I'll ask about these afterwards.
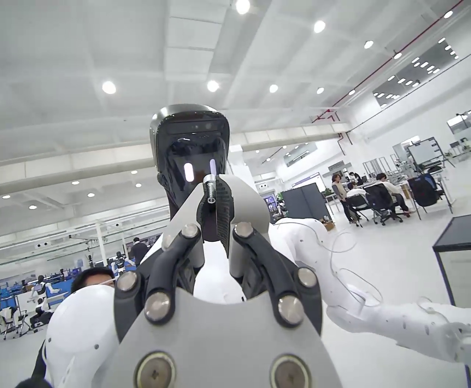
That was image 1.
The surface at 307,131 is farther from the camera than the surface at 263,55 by 2.57 metres.
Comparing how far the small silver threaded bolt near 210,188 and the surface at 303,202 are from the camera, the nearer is the small silver threaded bolt near 210,188.
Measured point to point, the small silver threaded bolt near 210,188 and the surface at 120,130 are 4.70 metres apart.
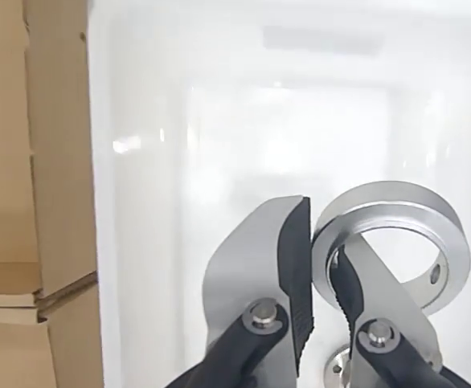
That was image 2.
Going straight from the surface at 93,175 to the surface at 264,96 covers 0.12 metres.
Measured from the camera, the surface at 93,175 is 0.28 metres away.
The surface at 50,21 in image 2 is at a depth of 0.23 metres.
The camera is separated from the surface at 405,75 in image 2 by 0.25 metres.
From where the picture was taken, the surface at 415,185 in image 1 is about 2.70 metres away.
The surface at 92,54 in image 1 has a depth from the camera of 2.54 metres.
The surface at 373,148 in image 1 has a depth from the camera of 5.27 metres.
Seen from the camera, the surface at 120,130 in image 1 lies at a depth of 3.95 metres.
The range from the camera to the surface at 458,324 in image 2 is 0.25 metres.
